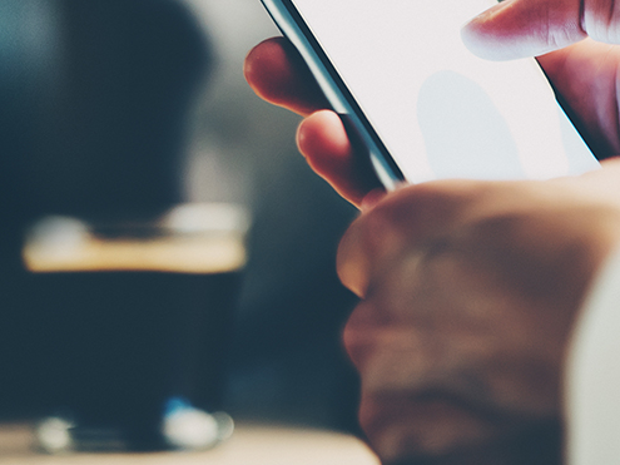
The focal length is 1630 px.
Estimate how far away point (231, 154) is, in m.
0.658
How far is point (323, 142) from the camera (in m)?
0.489
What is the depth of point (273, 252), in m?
0.664
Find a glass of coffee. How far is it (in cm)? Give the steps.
Location: (138, 327)
Edge pixels: (115, 448), (168, 212)
Size in the image = √((168 − 115)² + (448 − 212)²) = 242 px
True size ≈ 8.3 cm
Distance from the camera = focal length × true size / size in the image = 1630 × 8.3 / 242 = 55.9 cm
